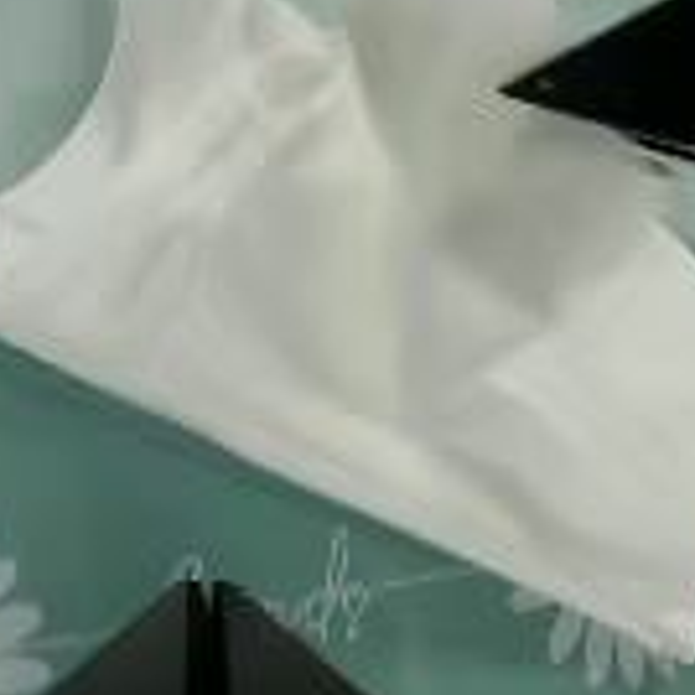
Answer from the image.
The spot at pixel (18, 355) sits 43 cm from the camera.
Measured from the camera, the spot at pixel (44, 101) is 46 cm away.
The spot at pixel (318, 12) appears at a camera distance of 53 cm.
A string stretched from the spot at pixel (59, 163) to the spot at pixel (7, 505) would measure 13 cm.
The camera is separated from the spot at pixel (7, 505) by 42 cm.
